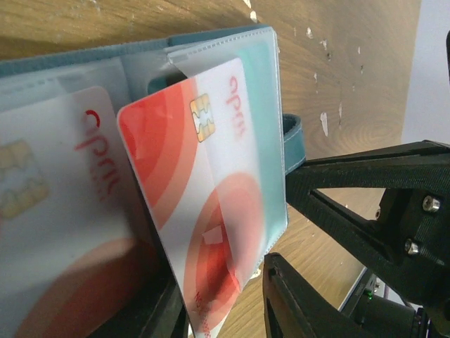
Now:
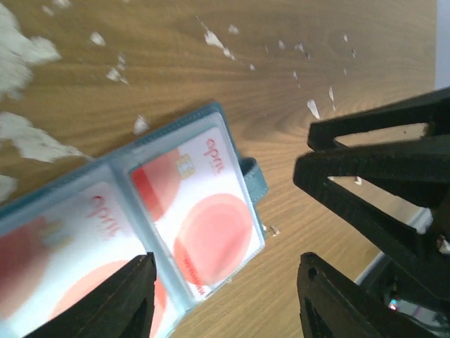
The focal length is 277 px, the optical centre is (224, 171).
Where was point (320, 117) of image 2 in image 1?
[328, 136]
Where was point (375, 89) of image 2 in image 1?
[370, 114]
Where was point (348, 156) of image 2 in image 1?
moved
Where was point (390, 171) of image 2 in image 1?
moved
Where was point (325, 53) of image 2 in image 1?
[342, 60]
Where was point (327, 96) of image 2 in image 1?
[337, 112]
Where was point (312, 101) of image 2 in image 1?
[325, 114]
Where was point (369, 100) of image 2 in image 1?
[365, 125]
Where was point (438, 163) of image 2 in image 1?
moved
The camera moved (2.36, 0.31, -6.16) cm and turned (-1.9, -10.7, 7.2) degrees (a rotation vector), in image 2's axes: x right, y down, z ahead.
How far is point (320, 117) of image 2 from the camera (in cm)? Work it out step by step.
Same point in image 1: (328, 136)
Lens distortion: small
Corrected for the turn = (328, 136) rotated by (1.9, 10.7, -7.2) degrees = (386, 105)
Disparity in x = 386 − 320 = 66 px
Pixels from centre = 386 − 224 = 162 px
Depth = (focal length × move right − pixels from centre × move ahead) / disparity = (277 × 2.36 − 162 × (-6.16)) / 66 = (653.72 − (-997.92)) / 66 = 1651.64 / 66 = 25.0 cm
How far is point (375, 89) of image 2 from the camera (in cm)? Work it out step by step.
Same point in image 1: (370, 114)
Lens distortion: small
Corrected for the turn = (370, 114) rotated by (1.9, 10.7, -7.2) degrees = (435, 72)
Disparity in x = 435 − 375 = 60 px
Pixels from centre = 435 − 224 = 211 px
Depth = (focal length × move right − pixels from centre × move ahead) / disparity = (277 × 2.36 − 211 × (-6.16)) / 60 = (653.72 − (-1299.76)) / 60 = 1953.48 / 60 = 32.6 cm
